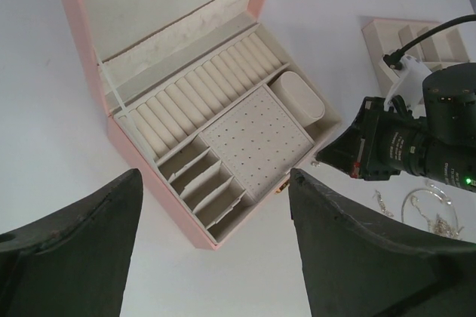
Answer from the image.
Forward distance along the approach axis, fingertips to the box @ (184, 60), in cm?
Still 22.4 cm.
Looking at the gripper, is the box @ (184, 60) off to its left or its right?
Going by the photo, left.
